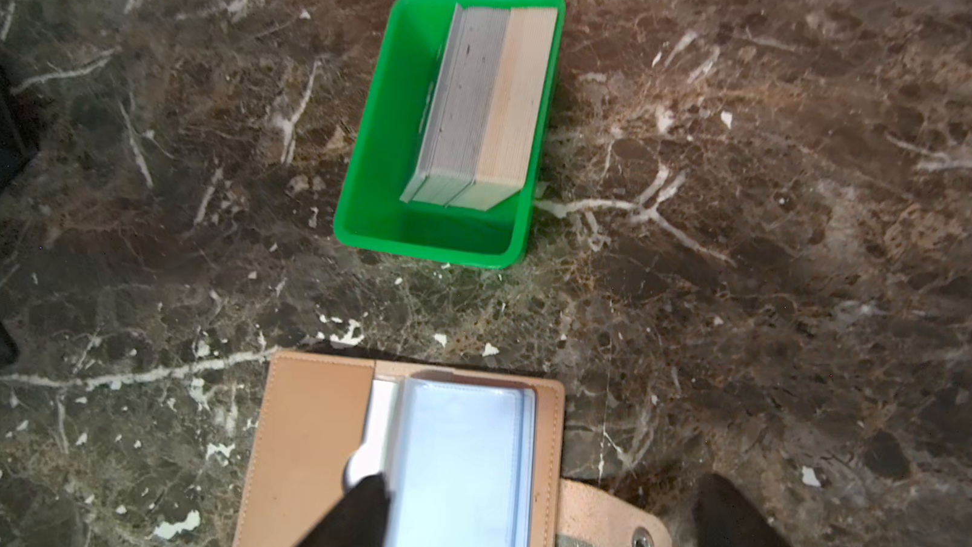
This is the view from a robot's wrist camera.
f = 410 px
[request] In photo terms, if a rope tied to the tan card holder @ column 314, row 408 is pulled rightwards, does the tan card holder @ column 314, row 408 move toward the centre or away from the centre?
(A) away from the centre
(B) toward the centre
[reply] (B)
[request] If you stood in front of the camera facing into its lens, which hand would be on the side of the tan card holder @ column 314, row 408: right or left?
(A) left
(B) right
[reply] (B)
